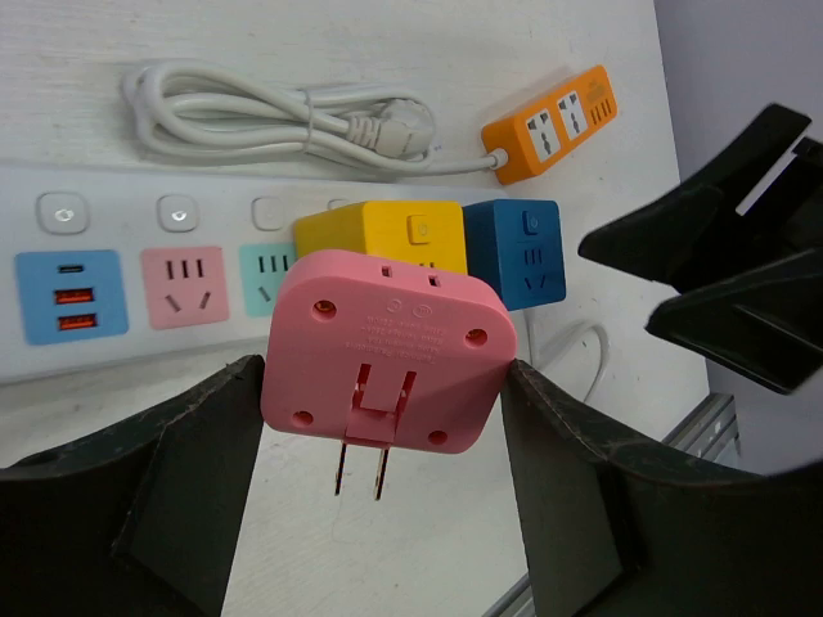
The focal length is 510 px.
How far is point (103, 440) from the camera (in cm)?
8.5
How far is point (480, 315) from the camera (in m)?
0.127
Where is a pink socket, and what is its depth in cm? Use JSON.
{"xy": [187, 288], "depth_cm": 21.6}
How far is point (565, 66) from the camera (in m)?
0.463
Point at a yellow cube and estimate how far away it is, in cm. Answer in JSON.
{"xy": [379, 232], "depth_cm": 20.9}
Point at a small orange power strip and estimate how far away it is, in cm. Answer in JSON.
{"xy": [553, 121], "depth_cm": 39.4}
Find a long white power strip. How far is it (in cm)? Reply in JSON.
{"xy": [117, 244], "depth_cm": 19.9}
